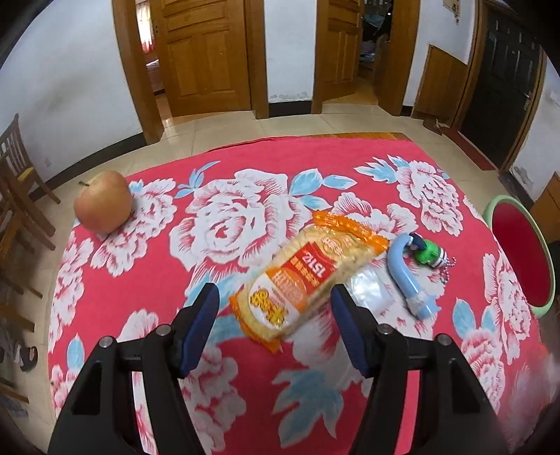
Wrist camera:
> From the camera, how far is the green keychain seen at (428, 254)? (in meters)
Roughly 0.148 meters.
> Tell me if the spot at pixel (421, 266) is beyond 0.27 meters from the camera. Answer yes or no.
No.
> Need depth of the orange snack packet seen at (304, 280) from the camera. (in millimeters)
Roughly 120 millimeters.
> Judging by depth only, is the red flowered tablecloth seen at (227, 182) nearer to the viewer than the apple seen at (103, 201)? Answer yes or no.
No.
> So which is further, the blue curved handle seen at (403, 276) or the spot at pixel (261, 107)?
The spot at pixel (261, 107).
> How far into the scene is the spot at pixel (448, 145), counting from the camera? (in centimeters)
Roughly 141.7 centimeters.
